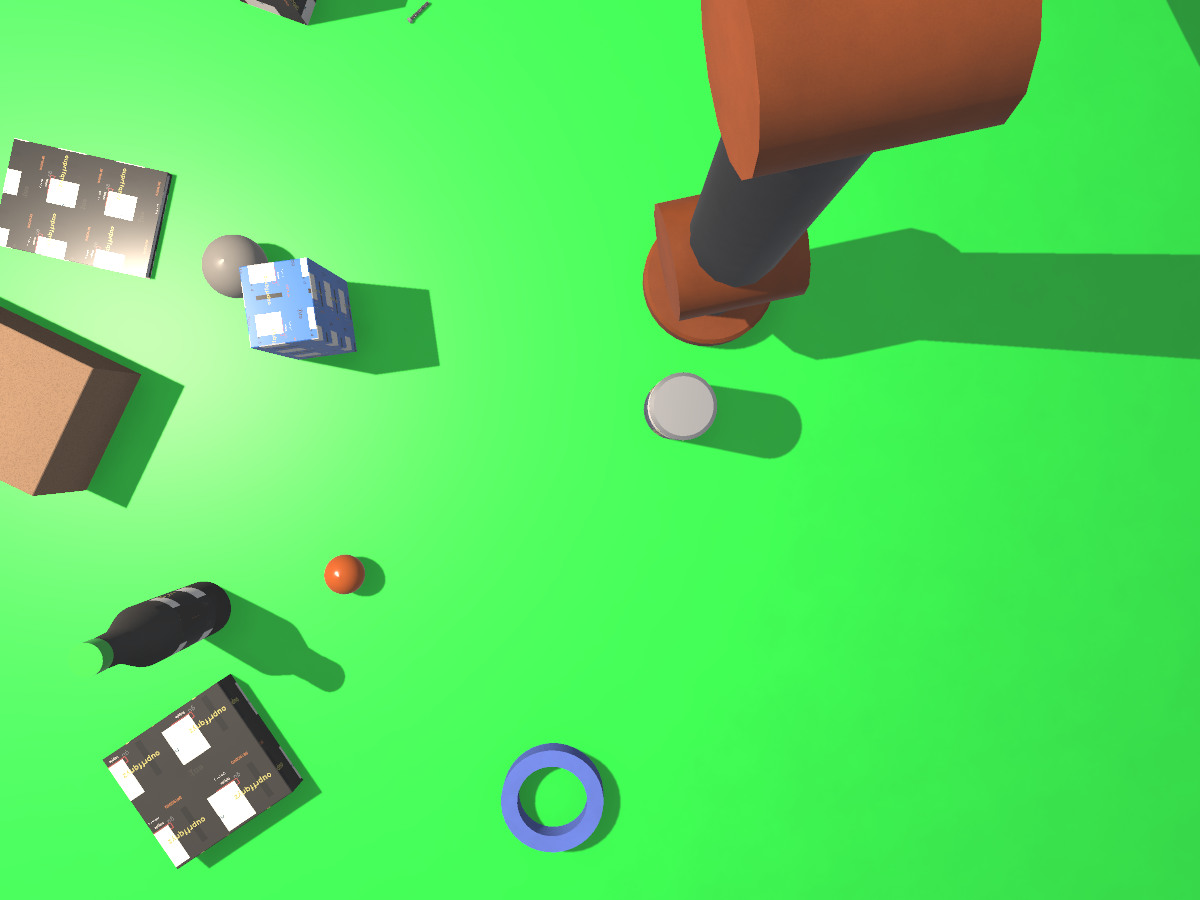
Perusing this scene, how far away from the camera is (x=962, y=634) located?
1002mm

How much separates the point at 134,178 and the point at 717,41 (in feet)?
2.629

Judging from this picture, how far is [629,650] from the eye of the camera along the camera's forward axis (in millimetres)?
1002

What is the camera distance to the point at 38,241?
3.227ft

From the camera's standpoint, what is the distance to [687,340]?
96.9 centimetres

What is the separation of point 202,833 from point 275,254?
2.066 feet

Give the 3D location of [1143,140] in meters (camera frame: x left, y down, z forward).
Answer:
(-0.596, -0.340, 0.992)

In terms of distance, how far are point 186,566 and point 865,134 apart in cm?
87.8

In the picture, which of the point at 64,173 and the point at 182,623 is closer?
the point at 182,623

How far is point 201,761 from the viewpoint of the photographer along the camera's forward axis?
96.7 centimetres

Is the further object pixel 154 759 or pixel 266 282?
pixel 154 759

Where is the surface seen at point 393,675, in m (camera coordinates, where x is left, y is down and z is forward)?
(0.229, 0.250, 1.002)

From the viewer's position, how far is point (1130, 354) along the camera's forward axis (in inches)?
39.23

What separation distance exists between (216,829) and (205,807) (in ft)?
0.087

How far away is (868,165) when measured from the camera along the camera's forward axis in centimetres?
99.3

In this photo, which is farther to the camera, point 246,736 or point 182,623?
point 246,736

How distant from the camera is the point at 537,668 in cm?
100.2
